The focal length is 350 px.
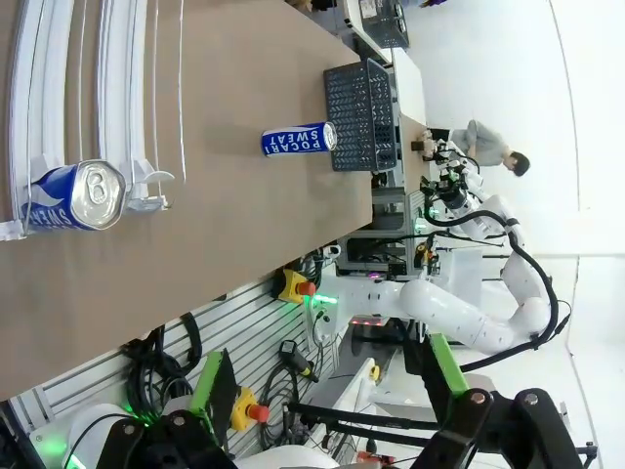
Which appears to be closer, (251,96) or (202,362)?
(251,96)

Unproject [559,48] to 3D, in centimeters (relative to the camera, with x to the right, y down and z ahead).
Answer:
(294.2, -228.8, 304.8)

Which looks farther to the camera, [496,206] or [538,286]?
[496,206]

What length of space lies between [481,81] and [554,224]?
1930mm

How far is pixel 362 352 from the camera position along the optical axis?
12.310ft

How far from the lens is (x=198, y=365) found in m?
0.68

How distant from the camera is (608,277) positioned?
10.618 ft

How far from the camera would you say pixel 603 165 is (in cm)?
308.7

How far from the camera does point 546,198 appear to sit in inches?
140.38

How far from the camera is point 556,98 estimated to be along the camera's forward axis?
3.24 m

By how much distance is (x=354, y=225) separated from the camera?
3.491ft

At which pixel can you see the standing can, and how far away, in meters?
(298,138), 0.607 meters

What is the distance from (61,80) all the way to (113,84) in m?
0.07

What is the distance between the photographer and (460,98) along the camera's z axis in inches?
152.20

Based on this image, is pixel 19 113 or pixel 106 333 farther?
pixel 106 333

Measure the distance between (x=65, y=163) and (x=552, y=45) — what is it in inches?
186.82

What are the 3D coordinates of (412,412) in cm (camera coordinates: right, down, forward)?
(31.2, 53.8, 98.8)

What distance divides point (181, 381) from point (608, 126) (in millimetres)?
4667
